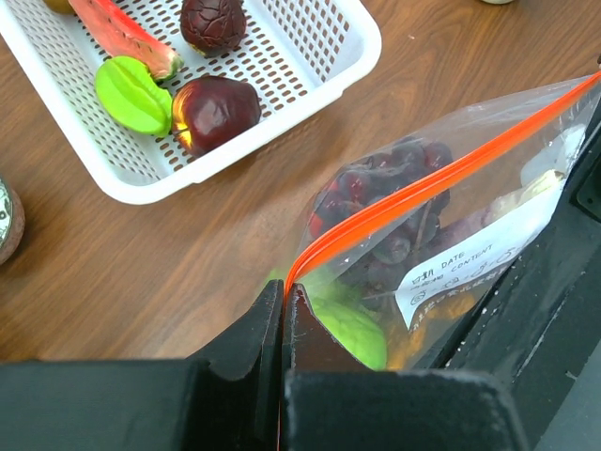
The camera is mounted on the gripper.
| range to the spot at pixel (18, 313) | 35.0 cm |
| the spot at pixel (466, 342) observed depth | 36.7 cm |
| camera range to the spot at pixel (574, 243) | 39.1 cm |
